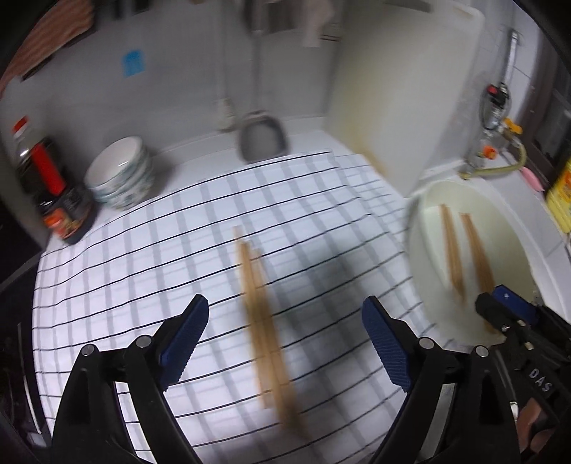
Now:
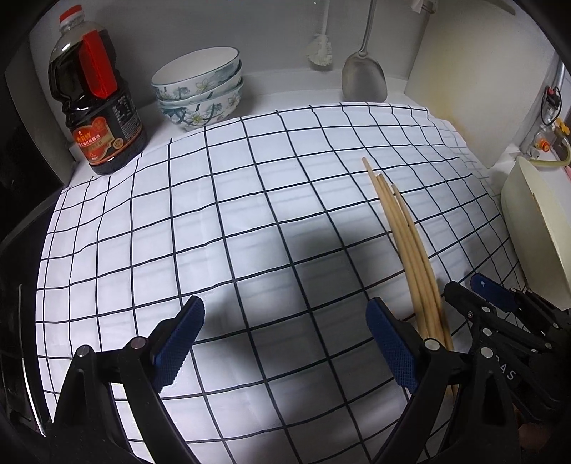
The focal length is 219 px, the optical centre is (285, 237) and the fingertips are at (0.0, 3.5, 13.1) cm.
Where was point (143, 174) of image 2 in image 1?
[92, 250]
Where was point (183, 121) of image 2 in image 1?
[112, 207]
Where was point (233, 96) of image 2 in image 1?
[141, 185]
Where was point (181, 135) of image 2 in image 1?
[113, 217]
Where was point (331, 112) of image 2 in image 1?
[219, 183]
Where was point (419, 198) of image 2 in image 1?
[284, 258]
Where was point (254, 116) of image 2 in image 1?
[159, 198]
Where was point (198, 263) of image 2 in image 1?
[121, 316]
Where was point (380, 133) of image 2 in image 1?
[266, 193]
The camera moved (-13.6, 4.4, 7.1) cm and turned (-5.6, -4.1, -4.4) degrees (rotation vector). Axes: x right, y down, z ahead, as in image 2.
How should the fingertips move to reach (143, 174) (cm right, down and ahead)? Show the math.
In image 1: (92, 250)
Lens distortion: too large to triangulate
Depth by eye ≈ 20.7 cm
Right of the camera ≈ -16.3 cm
Down from the camera ≈ -7.4 cm
Offset = (right, down, depth) - fingertips = (-16.3, -7.4, 20.7) - (0.0, 3.5, 13.1) = (-16.3, -10.9, 7.6) cm
Between the fingers? no
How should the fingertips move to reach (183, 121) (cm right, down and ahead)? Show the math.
In image 1: (112, 207)
Lens distortion: too large to triangulate
Depth by eye ≈ 22.0 cm
Right of the camera ≈ -12.5 cm
Down from the camera ≈ -14.3 cm
Offset = (right, down, depth) - fingertips = (-12.5, -14.3, 22.0) - (0.0, 3.5, 13.1) = (-12.5, -17.8, 8.9) cm
Between the fingers? no
